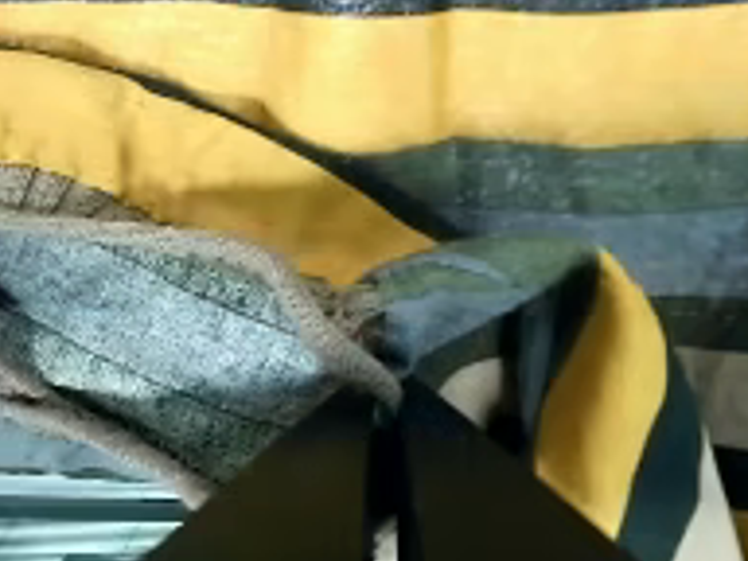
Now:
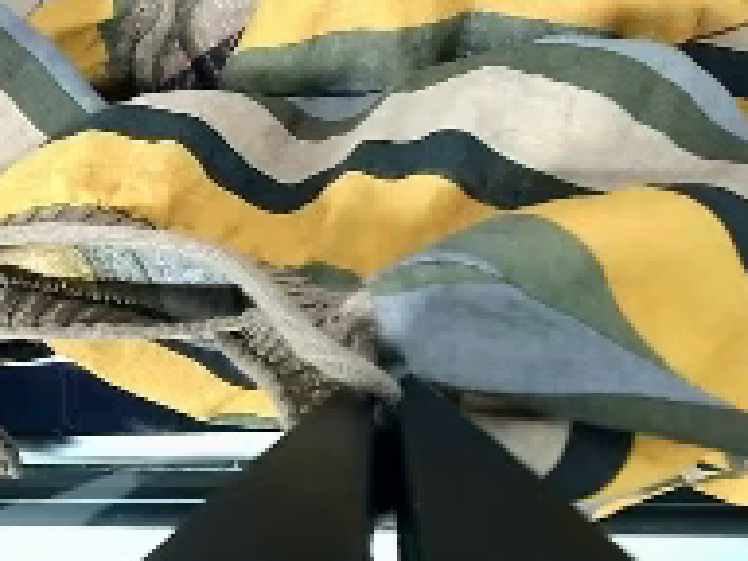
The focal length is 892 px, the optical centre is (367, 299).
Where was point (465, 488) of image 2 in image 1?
on the gripper
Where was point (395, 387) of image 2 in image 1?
moved
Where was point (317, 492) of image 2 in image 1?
on the gripper
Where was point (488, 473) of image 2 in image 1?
on the gripper
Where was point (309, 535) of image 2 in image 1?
on the gripper
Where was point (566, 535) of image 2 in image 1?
on the gripper
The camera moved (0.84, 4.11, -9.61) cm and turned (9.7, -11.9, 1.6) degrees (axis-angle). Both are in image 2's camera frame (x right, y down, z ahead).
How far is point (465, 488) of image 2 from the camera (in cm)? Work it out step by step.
In image 1: it moves with the camera, so can't triangulate
Estimated depth ≈ 11.2 cm
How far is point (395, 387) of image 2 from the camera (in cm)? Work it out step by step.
In image 1: it moved, so can't triangulate
Estimated depth ≈ 14.6 cm
